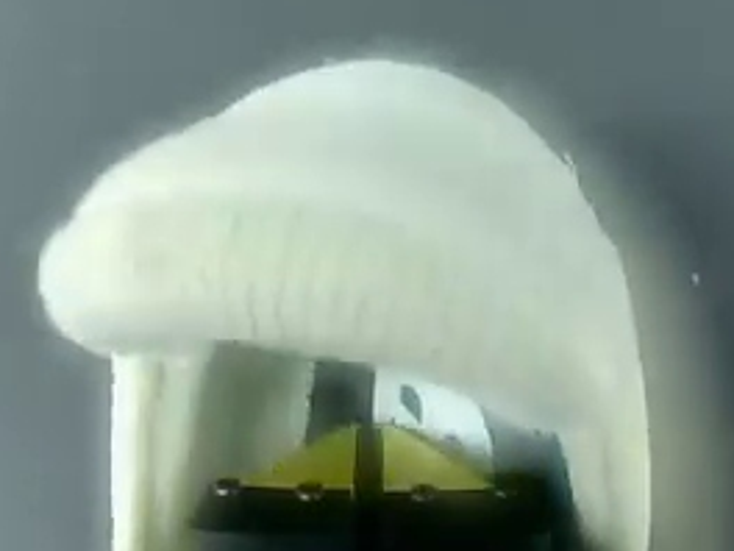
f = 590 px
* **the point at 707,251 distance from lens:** 5.4 inches
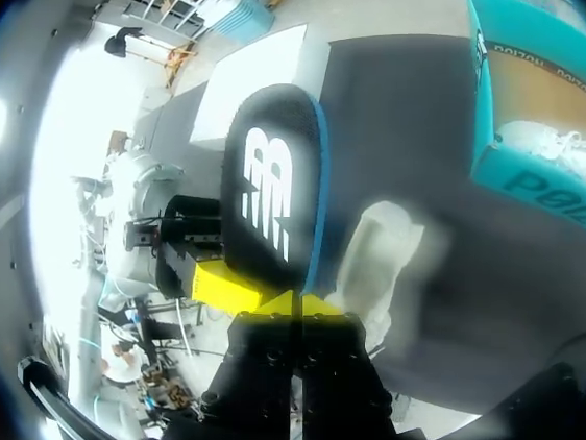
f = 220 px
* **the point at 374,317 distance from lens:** 10.5 inches
